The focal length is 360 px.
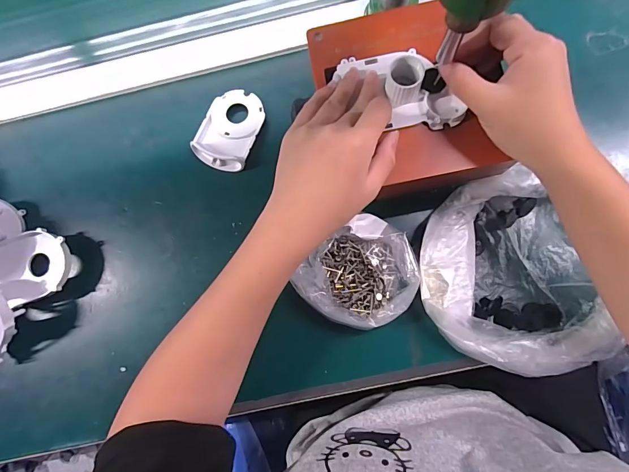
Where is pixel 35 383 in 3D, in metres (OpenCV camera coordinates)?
(-0.273, 0.144, 0.356)

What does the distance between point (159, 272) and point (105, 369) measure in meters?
0.104

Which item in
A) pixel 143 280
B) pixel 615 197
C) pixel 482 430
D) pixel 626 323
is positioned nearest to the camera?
pixel 615 197

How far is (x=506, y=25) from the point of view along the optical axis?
23.7cm

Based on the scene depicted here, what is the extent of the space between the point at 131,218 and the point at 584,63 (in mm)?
485

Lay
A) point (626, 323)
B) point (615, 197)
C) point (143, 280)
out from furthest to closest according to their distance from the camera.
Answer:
point (143, 280), point (626, 323), point (615, 197)

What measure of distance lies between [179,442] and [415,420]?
0.200 m

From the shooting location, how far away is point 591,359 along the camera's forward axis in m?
0.305

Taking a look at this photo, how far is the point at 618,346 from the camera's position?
0.303 m

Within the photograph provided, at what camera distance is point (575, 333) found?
0.314 meters

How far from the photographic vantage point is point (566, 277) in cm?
33.1

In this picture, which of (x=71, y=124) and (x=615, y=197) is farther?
(x=71, y=124)

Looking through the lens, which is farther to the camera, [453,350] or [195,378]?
[453,350]

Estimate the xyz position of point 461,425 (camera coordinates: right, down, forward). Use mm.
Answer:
(128, 165, 317)

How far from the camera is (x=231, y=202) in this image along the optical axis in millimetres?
371

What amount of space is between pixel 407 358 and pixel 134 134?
361 millimetres

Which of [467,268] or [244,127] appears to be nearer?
[467,268]

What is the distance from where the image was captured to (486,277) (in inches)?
13.40

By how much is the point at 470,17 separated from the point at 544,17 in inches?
9.72

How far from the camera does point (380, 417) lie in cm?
31.4

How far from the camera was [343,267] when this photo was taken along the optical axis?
33.2 cm

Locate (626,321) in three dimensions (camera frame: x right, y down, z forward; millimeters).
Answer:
(233, 63, 271)

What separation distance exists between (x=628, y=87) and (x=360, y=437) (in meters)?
0.406
